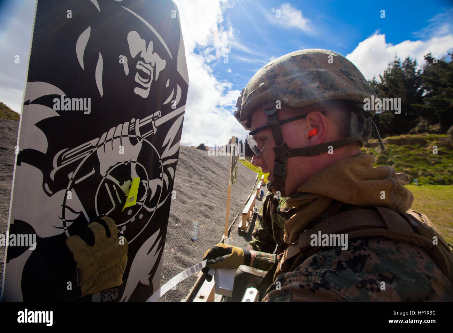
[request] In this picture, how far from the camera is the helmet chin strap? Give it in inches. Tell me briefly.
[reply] 16.2 in from the camera.
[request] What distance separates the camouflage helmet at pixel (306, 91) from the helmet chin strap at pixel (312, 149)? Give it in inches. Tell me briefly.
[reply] Looks like 4.4 in.
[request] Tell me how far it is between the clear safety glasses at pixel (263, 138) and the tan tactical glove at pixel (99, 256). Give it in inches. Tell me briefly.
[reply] Close to 14.7 in.
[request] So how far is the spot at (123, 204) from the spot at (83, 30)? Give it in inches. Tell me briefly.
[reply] 12.6 in or so.
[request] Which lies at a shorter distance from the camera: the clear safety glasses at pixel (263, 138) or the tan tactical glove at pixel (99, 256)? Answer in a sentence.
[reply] The tan tactical glove is the nearer one.
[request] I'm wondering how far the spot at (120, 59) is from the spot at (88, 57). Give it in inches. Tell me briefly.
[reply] Close to 2.5 in.
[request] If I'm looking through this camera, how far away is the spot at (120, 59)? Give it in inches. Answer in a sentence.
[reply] It's about 17.2 in away.
